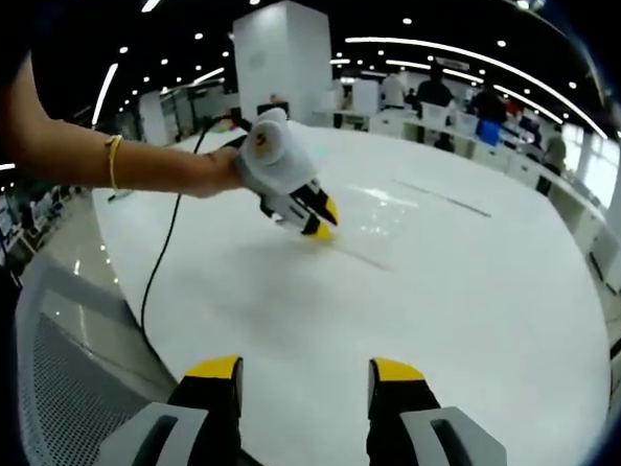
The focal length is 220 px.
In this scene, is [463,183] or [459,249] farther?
[463,183]

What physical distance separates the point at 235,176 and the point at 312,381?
0.223 meters

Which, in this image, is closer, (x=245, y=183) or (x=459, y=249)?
(x=245, y=183)

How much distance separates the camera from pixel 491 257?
29.3 cm

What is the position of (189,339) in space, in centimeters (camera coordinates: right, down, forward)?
(-13.6, 11.7, 20.0)

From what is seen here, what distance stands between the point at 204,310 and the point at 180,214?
0.949 ft

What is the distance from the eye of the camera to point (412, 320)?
218 millimetres

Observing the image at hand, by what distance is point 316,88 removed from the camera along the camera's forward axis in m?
2.327

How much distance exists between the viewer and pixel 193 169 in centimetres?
20.4

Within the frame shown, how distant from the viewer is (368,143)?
88.6cm

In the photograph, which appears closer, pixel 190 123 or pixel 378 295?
pixel 378 295

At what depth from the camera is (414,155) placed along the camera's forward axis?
0.773m

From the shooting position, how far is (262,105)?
89.54 inches

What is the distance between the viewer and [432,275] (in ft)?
0.889

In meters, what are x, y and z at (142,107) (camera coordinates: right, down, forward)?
(-3.476, -2.779, 3.078)

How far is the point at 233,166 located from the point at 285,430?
0.264 metres

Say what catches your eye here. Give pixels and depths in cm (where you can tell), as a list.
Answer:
- black cable (156,266)
- white pillar (281,59)
- bag (386,210): 41.0 cm

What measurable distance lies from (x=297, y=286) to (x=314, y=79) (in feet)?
9.149
